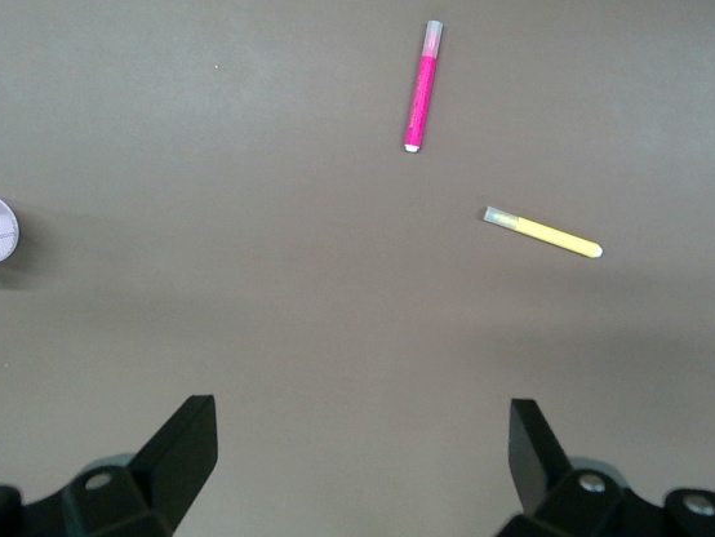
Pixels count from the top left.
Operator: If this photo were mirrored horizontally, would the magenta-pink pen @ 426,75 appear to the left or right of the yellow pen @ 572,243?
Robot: Right
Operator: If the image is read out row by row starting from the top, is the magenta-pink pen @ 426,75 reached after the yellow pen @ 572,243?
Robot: No
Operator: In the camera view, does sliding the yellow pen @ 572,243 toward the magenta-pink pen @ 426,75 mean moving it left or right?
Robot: Left
